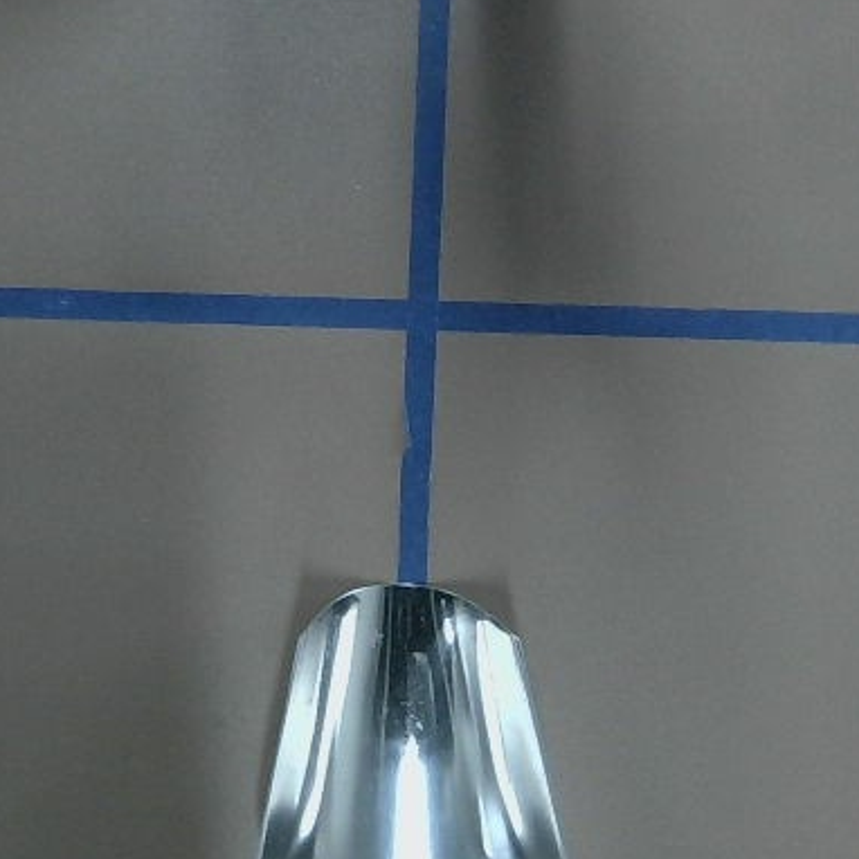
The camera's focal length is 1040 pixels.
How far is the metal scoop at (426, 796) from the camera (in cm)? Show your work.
Real size ≈ 9.1 cm
Opposite edges: (266, 796), (549, 796)
Size in the image = 549 - 266 = 283 px
Distance = focal length × real size / size in the image = 1040 × 9.1 / 283 = 33.4 cm
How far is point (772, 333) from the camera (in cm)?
34.5
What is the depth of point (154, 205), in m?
0.345
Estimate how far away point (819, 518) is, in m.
0.347
